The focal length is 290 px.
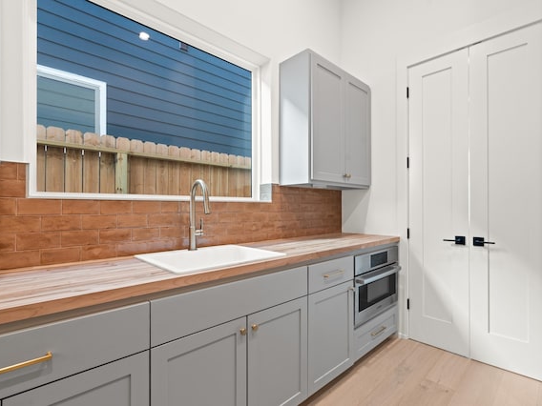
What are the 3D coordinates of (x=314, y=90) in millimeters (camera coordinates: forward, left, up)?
(2245, -343, 885)

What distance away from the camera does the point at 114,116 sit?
176 cm

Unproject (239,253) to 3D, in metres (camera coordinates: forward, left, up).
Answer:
(1.97, 0.21, -0.34)

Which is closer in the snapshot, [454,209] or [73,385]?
[73,385]

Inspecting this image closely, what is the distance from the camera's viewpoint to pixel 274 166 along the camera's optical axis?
2431 mm

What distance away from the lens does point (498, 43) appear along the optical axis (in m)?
2.08

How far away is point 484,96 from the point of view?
7.05 feet

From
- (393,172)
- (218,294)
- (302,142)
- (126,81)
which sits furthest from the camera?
(393,172)

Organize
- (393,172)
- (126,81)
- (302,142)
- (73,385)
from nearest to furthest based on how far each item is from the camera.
1. (73,385)
2. (126,81)
3. (302,142)
4. (393,172)

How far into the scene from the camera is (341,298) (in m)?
1.94

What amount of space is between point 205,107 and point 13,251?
1.43 meters

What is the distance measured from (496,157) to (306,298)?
70.2 inches

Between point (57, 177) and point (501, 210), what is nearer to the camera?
point (57, 177)

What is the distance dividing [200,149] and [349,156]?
4.28 feet

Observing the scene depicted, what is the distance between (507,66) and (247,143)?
6.68ft

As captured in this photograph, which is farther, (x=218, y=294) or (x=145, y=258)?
(x=145, y=258)

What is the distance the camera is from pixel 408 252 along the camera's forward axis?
2562mm

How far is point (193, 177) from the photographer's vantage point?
2.10m

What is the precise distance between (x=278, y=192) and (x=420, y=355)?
69.2 inches

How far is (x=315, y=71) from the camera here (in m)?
2.25

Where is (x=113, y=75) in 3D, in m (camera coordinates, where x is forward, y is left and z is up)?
(1.76, 0.93, 0.76)

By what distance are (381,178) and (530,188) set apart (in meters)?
1.11

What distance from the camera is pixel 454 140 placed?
7.55ft
